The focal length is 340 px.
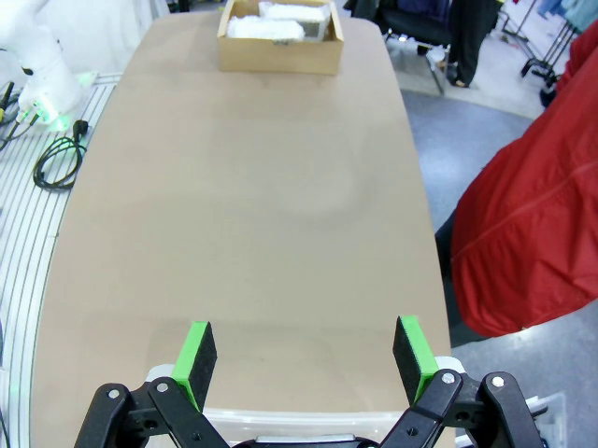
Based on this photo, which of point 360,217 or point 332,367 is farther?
point 360,217

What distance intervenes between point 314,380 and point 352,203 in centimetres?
26.6

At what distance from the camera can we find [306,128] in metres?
0.58

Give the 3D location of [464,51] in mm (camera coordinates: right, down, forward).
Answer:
(1131, -1227, 1908)

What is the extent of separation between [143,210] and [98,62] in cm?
175.0

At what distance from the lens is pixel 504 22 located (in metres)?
2.83

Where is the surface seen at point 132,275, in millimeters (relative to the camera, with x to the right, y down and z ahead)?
(-235, 63, 436)

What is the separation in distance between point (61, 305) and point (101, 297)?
0.07 meters

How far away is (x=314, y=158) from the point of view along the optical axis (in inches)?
21.77

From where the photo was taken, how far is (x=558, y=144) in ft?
1.26

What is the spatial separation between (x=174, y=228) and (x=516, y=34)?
3953 millimetres

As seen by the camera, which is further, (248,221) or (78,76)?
(78,76)

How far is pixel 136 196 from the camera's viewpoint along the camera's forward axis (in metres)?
0.49

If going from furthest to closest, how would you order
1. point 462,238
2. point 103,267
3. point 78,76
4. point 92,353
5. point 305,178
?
point 78,76 > point 462,238 > point 305,178 > point 103,267 > point 92,353

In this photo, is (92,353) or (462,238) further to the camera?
(462,238)

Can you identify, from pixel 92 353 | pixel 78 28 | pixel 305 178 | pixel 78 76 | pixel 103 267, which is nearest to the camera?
pixel 92 353

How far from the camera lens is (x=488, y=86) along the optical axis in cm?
219.1

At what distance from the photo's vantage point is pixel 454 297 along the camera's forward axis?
676 mm

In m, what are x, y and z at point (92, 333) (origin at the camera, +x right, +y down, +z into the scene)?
(-0.283, 0.141, 0.392)

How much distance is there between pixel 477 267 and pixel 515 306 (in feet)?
0.34

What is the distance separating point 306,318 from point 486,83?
2611 millimetres

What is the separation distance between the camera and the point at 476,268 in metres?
0.57

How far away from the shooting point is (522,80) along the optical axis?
92.47 inches
